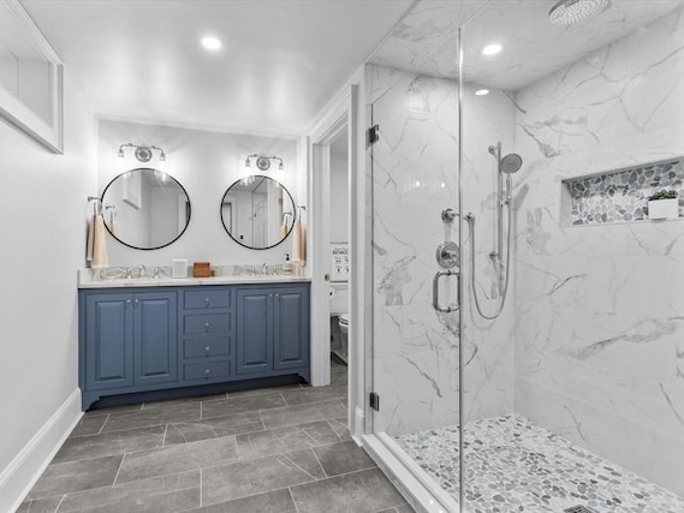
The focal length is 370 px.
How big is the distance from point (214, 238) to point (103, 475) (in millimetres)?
2103

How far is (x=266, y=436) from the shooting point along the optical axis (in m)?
2.35

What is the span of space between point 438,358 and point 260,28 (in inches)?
81.9

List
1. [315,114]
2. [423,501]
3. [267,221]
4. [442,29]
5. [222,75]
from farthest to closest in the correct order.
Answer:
[267,221]
[315,114]
[222,75]
[442,29]
[423,501]

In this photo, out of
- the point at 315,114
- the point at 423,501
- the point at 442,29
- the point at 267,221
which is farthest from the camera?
the point at 267,221

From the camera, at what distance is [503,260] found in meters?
1.90

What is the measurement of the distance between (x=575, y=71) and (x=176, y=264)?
3.10 m

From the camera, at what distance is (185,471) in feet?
6.43

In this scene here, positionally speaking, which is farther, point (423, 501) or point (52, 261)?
point (52, 261)

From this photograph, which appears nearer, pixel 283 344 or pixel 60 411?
pixel 60 411

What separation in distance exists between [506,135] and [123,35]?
82.5 inches

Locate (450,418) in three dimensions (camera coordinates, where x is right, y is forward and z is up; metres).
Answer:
(0.63, 2.16, -0.94)

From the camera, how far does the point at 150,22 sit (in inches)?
73.6

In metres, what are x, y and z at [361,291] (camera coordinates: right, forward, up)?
(0.12, 2.34, -0.22)

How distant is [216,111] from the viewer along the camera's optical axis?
3043 mm

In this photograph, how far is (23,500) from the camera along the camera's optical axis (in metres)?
1.69

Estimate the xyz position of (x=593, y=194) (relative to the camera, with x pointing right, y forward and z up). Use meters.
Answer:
(1.15, 1.73, 0.29)

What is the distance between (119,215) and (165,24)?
1.91 metres

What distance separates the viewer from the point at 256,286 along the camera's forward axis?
3189mm

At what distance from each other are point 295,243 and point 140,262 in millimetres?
1412

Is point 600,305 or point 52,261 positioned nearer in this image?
point 600,305

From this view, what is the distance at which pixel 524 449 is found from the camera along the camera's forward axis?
1.99 metres

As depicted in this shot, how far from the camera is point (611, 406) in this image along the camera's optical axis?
5.72 feet
